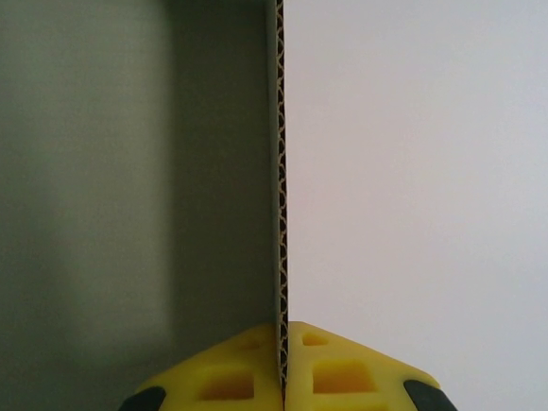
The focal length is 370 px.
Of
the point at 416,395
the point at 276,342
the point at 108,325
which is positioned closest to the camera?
the point at 416,395

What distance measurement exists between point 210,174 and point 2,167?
5.5 cm

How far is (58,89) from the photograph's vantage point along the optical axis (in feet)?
0.323

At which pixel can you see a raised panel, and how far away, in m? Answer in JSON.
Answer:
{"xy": [109, 180], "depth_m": 0.100}

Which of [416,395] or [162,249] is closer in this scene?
[416,395]

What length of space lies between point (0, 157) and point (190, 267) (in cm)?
5.9

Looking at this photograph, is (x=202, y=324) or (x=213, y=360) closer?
(x=213, y=360)

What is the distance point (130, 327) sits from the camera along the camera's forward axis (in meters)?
0.102

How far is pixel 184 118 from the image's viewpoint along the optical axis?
0.104m

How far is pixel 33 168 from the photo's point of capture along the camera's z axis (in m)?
0.098

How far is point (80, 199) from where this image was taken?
0.099 metres

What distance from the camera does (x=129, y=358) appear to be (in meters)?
0.102

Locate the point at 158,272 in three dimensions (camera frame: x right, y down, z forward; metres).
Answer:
(-0.032, 0.019, 0.103)

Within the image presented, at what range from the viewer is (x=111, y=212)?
100 millimetres

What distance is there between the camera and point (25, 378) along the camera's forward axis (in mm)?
99

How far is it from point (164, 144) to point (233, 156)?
20 millimetres

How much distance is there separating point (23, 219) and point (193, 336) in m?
0.056

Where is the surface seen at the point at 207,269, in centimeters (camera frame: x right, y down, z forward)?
(-1.9, 1.8, 10.6)
